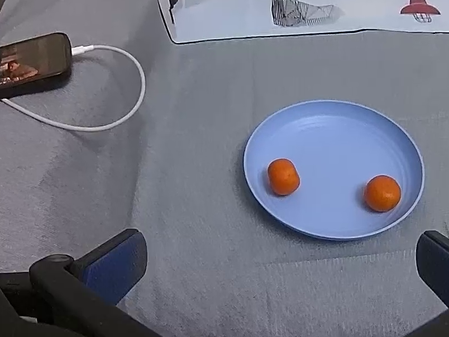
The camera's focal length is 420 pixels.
Planning a pinch grasp on the orange at pixel [381, 193]: how wide is it? Best guess: 0.037 meters.
Is the orange at pixel [381, 193] or is the plate at pixel [338, 145] the farther one from the camera? I'd go with the plate.
the plate at pixel [338, 145], width About 0.196 meters.
How far from the camera would you say the phone at pixel [37, 63] is? Its depth is about 0.326 meters.
